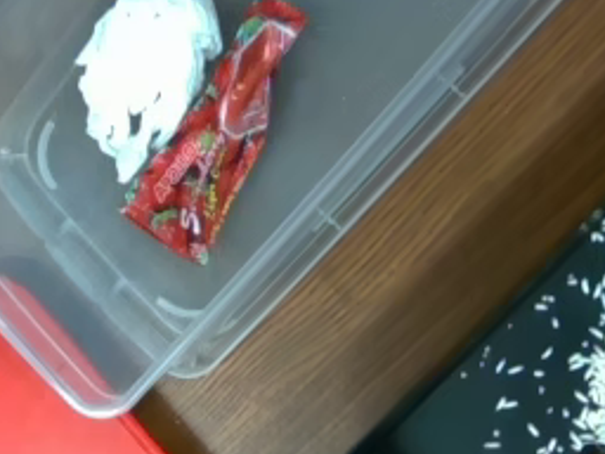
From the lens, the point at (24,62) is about 401 mm away.
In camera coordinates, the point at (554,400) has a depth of 361 mm.
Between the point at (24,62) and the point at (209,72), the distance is 106 mm.
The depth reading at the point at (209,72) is 385 mm.
